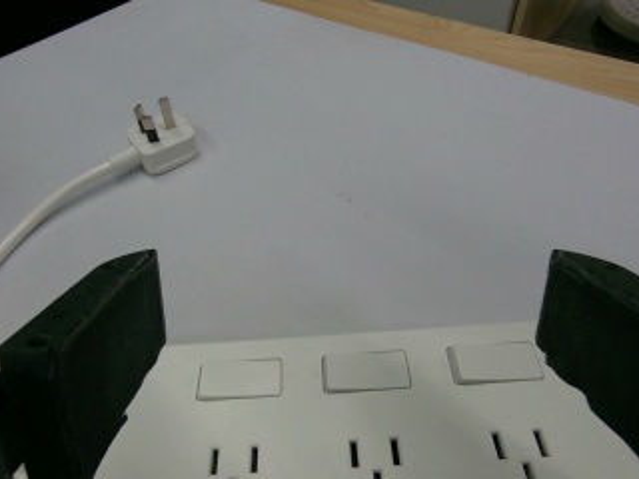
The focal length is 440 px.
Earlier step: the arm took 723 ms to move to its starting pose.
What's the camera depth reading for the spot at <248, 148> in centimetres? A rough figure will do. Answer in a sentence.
Along the camera's viewing axis, the spot at <248, 148> is 28 centimetres out.

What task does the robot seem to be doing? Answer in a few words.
Plugging a plug into a power strip

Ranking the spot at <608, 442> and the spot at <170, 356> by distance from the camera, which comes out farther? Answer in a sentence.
Seen from the camera, of the spot at <608, 442> and the spot at <170, 356> the further one is the spot at <170, 356>.

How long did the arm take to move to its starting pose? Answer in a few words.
723 ms

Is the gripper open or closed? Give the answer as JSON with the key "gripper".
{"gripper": "open"}

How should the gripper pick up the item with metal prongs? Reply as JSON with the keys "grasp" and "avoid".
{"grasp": "hold it firmly by the sides of its white plastic body", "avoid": "gripping the metal prongs or pulling on the cable"}

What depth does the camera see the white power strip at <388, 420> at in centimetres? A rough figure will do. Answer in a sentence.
The range from the camera to the white power strip at <388, 420> is 14 centimetres.

